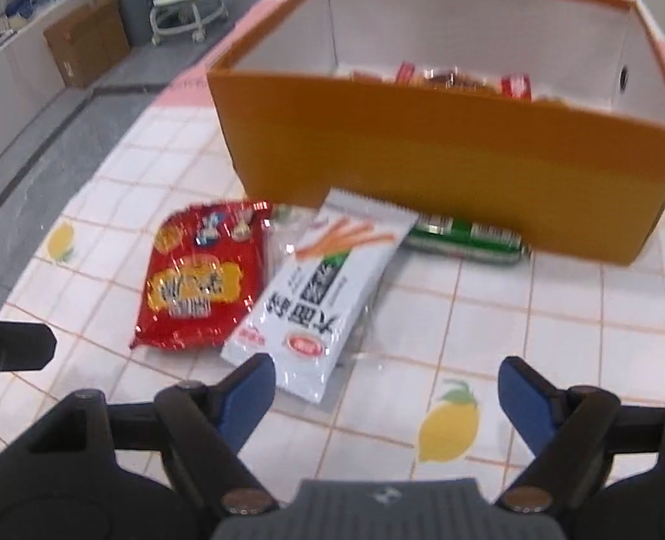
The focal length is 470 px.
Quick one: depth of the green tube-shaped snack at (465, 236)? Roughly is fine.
Somewhere near 29 cm.

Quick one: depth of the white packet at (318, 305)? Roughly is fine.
Somewhere near 26 cm.

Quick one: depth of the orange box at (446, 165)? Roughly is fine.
Somewhere near 27 cm.

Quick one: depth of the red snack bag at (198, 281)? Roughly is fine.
Somewhere near 29 cm.

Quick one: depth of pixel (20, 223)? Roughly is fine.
Somewhere near 105 cm.

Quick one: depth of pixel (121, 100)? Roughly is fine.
Somewhere near 132 cm.

